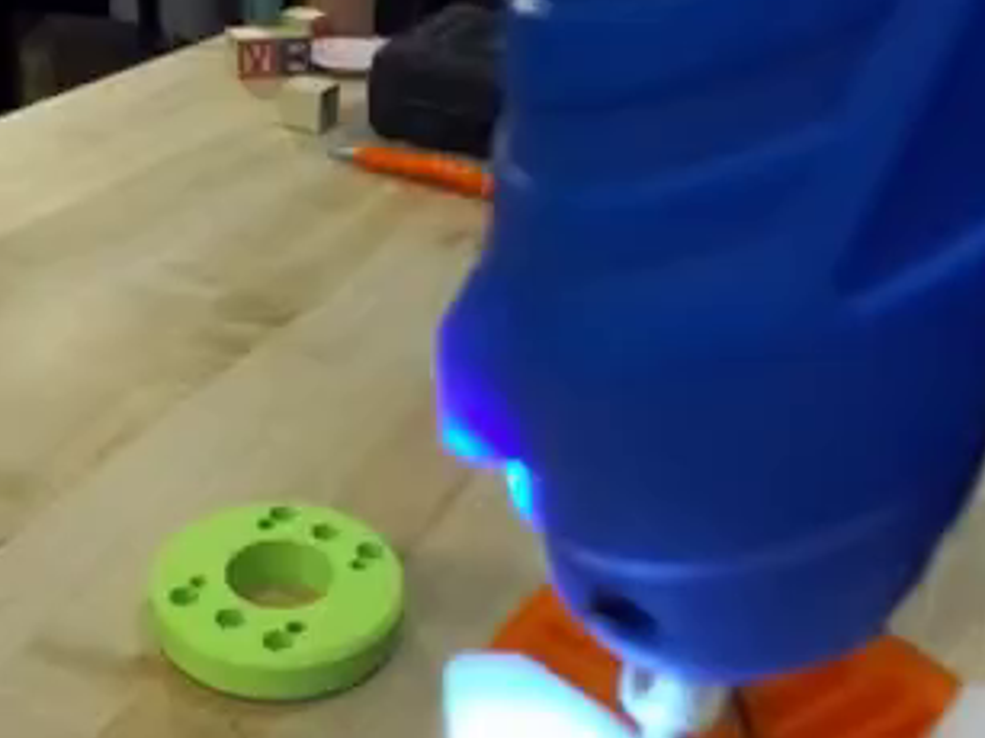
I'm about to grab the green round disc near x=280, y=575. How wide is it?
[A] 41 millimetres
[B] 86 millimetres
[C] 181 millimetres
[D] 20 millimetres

B

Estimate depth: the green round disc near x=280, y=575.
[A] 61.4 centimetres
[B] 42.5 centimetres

B

